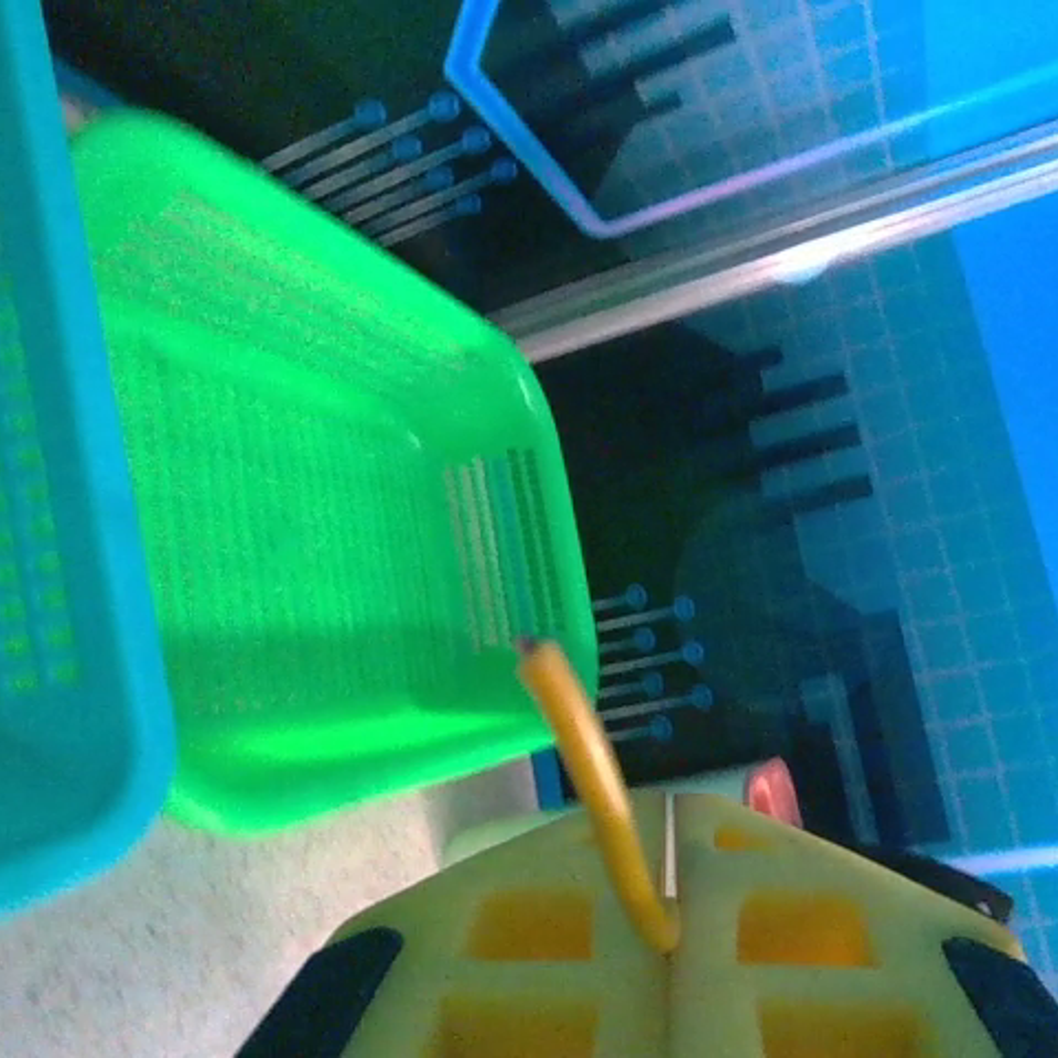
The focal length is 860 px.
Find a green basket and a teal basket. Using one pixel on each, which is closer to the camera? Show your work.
Green basket: pixel (344, 461), depth ≈ 52.6 cm
Teal basket: pixel (62, 715), depth ≈ 23.8 cm
Comparison: 23.8 < 52.6
Closer: teal basket
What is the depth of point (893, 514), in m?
0.665
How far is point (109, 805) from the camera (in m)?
0.226
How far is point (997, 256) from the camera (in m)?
0.661
